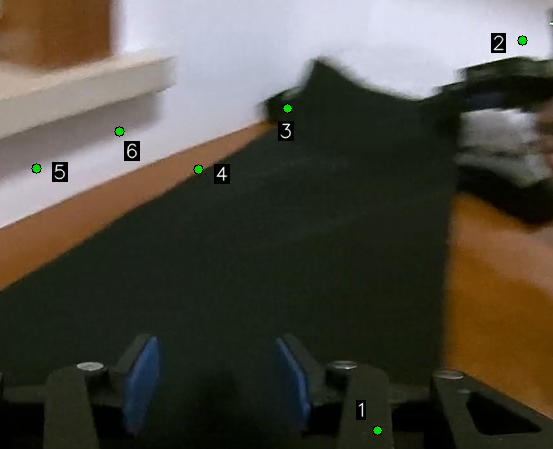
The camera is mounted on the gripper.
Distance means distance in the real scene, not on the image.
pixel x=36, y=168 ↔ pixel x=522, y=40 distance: 74.2 cm.
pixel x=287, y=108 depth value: 56.2 cm.
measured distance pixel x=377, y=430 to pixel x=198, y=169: 40.1 cm.
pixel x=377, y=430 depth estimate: 7.3 cm.
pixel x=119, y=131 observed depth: 40.3 cm.
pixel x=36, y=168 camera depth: 33.8 cm.
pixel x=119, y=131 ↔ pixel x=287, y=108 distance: 22.5 cm.
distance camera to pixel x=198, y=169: 45.4 cm.
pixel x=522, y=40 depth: 68.8 cm.
